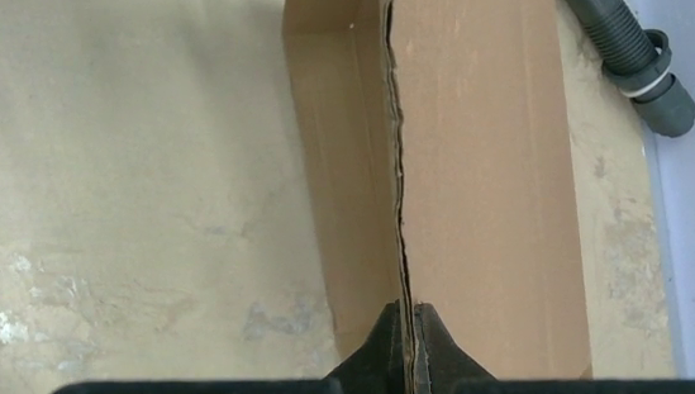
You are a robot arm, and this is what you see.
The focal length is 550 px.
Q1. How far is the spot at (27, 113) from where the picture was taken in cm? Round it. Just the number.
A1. 41

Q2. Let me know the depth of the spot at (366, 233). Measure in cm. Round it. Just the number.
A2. 47

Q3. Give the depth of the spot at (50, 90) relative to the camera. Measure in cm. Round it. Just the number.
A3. 41

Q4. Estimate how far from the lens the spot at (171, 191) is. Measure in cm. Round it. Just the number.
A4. 44

